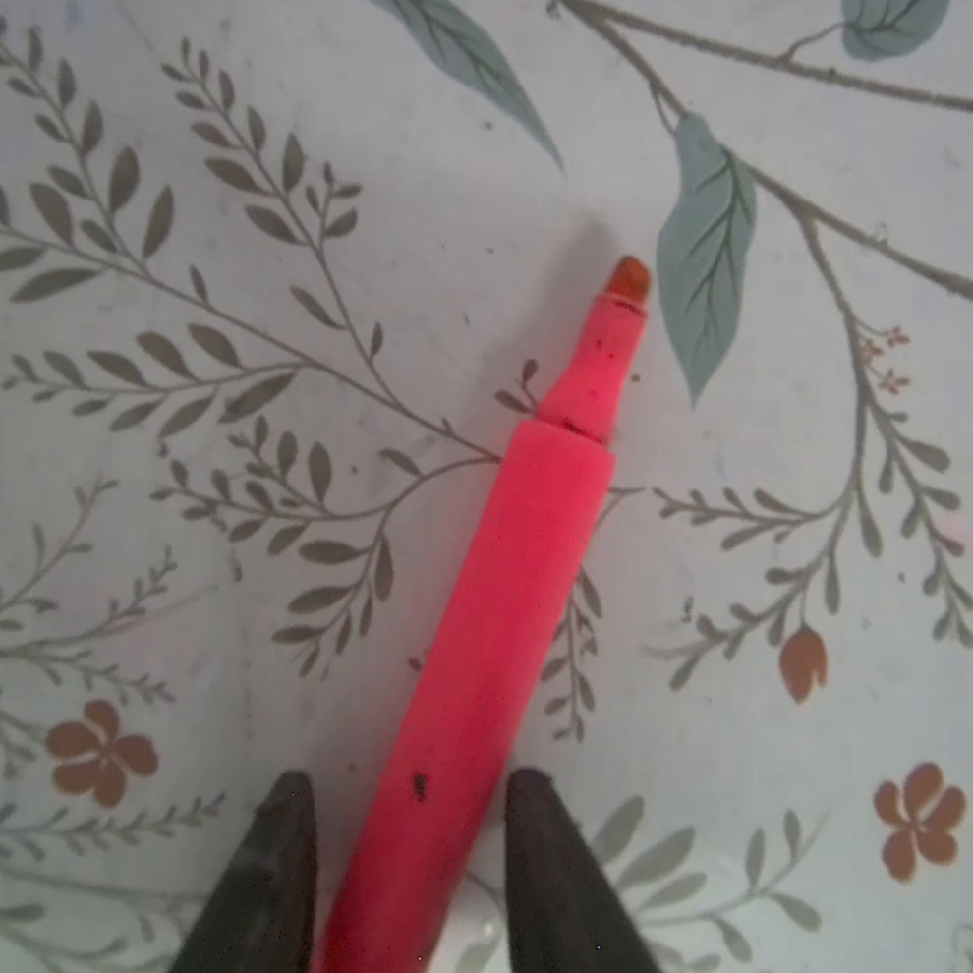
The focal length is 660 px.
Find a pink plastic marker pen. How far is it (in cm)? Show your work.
Pixel: (477, 684)
Endpoints: (438, 628), (541, 668)
Apparent span = √((541 - 438)² + (668 - 628)²) = 110 px
Actual span ≈ 1.5 cm
Depth = focal length · actual span / apparent span = 660 · 1.5 / 110 = 9.0 cm
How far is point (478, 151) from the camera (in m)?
0.10
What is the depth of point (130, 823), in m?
0.10
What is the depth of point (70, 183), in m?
0.10
